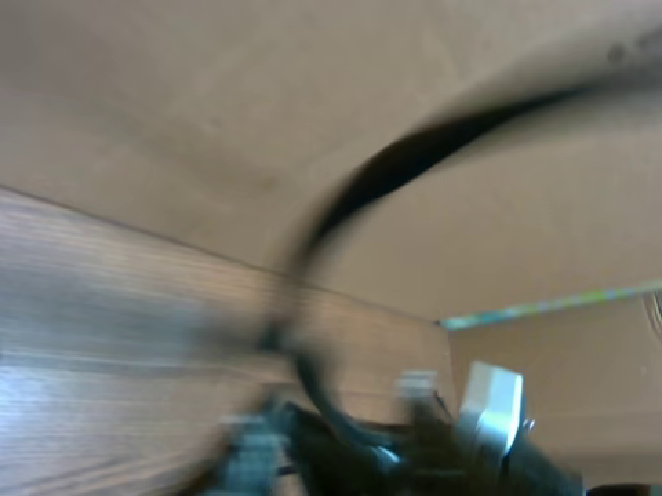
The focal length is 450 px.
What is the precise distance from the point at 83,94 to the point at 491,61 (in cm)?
31.6

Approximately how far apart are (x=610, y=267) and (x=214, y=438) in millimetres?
684

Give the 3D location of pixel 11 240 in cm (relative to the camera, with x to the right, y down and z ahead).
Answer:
(-31.9, -0.8, 45.9)

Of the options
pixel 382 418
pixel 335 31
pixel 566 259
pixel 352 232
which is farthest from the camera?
pixel 382 418

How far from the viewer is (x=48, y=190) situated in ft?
1.567

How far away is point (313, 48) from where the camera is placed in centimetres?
32.1

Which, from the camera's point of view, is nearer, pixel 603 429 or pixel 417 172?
pixel 417 172

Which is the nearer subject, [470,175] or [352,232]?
[470,175]

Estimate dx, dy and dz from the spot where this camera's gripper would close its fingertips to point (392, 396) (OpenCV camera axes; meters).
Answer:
(0.115, 0.250, 0.759)

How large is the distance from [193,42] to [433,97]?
0.621 ft

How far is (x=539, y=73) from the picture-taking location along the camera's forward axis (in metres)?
0.343

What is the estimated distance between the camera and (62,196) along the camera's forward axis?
1.597 ft

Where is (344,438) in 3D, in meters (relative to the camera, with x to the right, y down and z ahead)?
(0.007, 0.098, 0.230)

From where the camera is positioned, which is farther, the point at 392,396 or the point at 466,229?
the point at 392,396

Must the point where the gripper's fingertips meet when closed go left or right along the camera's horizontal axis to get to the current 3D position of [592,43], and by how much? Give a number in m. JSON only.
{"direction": "right", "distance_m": 0.188}

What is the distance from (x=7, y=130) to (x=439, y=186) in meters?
0.412

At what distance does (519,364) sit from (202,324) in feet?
2.324

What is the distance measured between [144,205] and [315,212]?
19.4 centimetres

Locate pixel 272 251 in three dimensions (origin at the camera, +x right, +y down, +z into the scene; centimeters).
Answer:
(-8.2, 0.5, 64.1)

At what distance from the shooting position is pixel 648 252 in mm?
688

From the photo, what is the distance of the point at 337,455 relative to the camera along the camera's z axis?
0.227 meters

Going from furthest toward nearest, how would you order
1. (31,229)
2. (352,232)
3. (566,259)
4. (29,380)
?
1. (566,259)
2. (352,232)
3. (31,229)
4. (29,380)

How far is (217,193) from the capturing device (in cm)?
49.7

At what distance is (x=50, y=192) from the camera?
48.0cm

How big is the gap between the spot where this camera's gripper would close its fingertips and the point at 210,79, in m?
0.313

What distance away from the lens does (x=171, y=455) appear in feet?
1.679

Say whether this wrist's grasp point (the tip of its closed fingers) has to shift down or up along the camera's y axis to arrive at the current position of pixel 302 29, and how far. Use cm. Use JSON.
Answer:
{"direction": "up", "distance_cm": 18.3}
